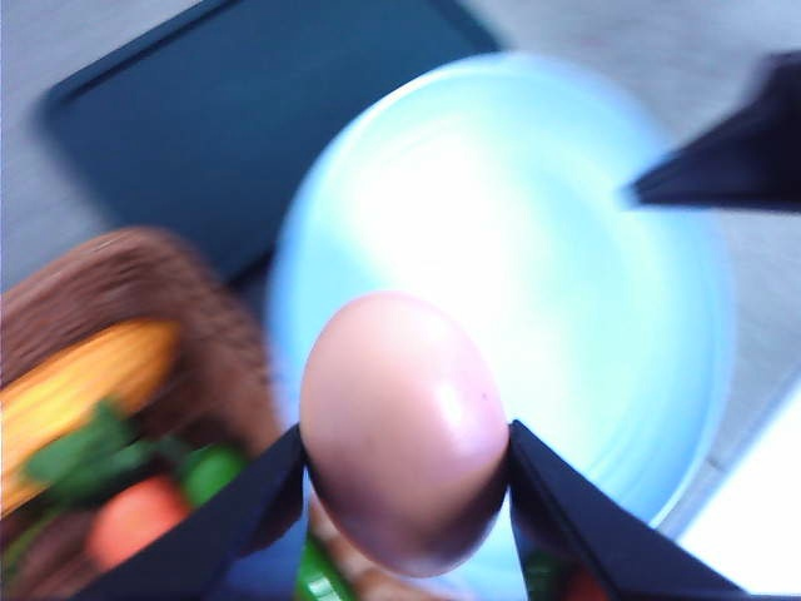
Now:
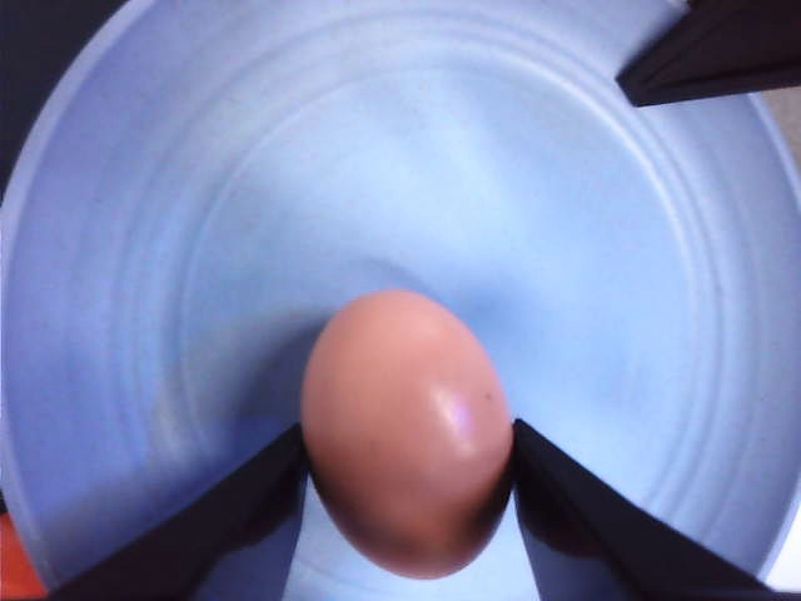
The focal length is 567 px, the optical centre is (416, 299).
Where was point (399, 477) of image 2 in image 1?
moved
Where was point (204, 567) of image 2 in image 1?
on the gripper
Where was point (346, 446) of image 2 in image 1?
moved
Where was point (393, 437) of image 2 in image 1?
moved
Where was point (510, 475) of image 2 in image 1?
on the gripper
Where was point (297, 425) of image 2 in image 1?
on the gripper
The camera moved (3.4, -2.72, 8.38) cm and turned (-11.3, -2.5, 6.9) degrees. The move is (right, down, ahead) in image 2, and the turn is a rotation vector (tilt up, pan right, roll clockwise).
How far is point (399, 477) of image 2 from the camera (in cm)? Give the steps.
Match in image 1: it moved, so can't triangulate
Depth ≈ 9.3 cm
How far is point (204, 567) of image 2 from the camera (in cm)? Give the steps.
Match in image 1: it moves with the camera, so can't triangulate
Depth ≈ 7.3 cm
